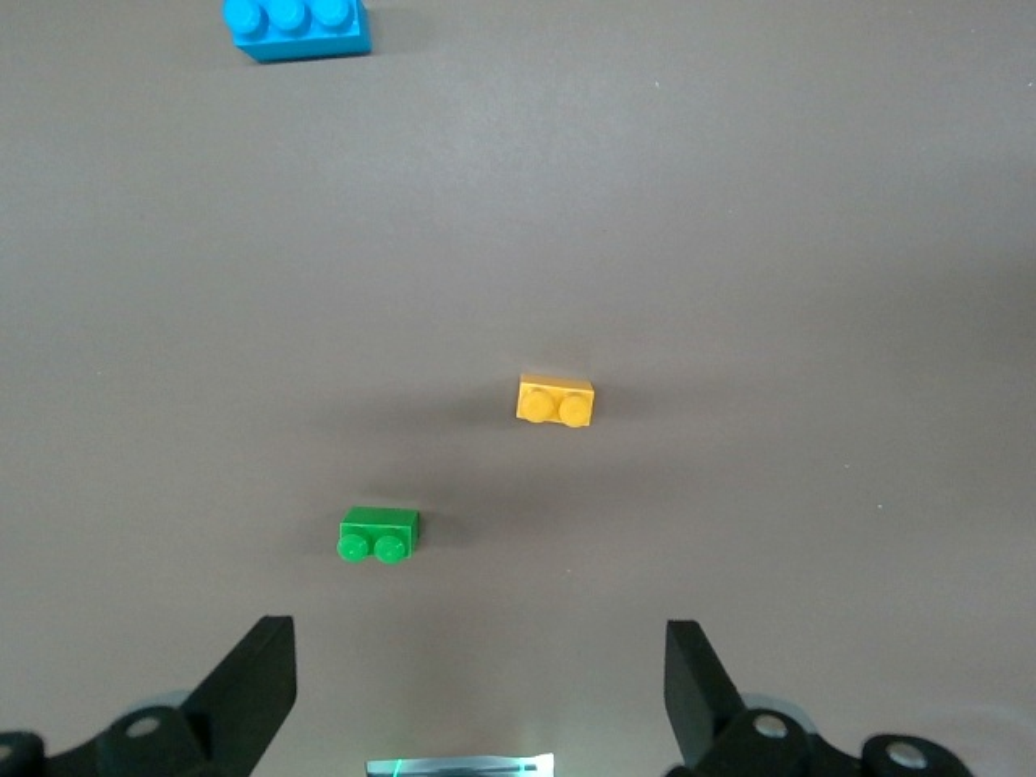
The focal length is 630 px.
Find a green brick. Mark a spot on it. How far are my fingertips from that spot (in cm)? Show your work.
Where the fingertips would meet: pixel (483, 632), depth: about 16.4 cm
Green brick: pixel (382, 533), depth: about 54.8 cm
Ahead = object depth - fingertip depth = 54.8 - 16.4 = 38.4 cm
Right of the fingertips: about -11.2 cm
Down from the fingertips: about 5.8 cm
Straight-line distance = sqrt(ahead^2 + right^2 + down^2) = sqrt(38.4^2 + (-11.2)^2 + 5.8^2) = 40.4 cm
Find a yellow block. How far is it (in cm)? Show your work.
Pixel: (556, 400)
Edge pixels: (518, 396), (592, 405)
Apparent span = sqrt((592 - 518)^2 + (405 - 396)^2) = 75 px
True span: about 6.1 cm
Depth = focal length * true span / apparent span = 630 * 6.1 / 75 = 51.2 cm
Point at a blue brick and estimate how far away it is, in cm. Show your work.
Pixel: (275, 31)
Edge pixels: (230, 31), (368, 31)
Apparent span = 368 - 230 = 138 px
True span: about 9.7 cm
Depth = focal length * true span / apparent span = 630 * 9.7 / 138 = 44.3 cm
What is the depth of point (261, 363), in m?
0.55
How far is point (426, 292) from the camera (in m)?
0.54
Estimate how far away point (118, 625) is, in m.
0.61
